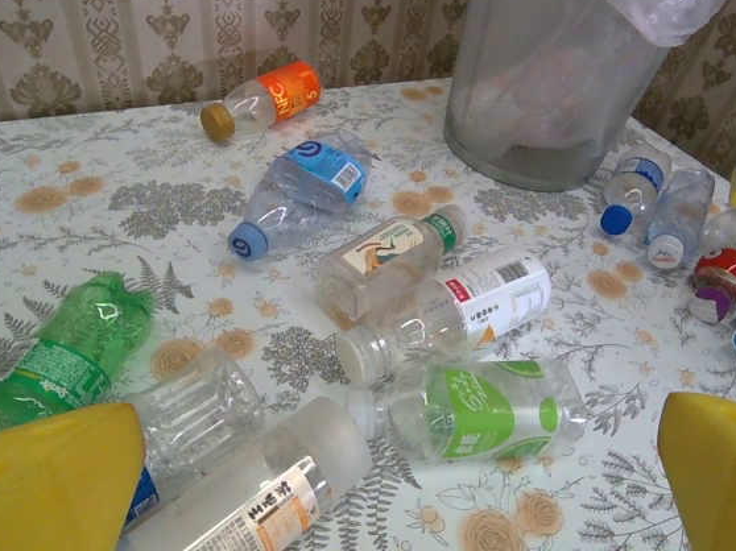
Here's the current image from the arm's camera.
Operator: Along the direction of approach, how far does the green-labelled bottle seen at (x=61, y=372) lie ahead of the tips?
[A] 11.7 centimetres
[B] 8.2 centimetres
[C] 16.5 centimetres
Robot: [C]
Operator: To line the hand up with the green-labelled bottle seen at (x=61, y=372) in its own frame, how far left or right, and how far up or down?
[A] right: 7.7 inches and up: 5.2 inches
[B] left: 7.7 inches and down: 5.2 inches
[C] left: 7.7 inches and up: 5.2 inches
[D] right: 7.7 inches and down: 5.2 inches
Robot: [B]
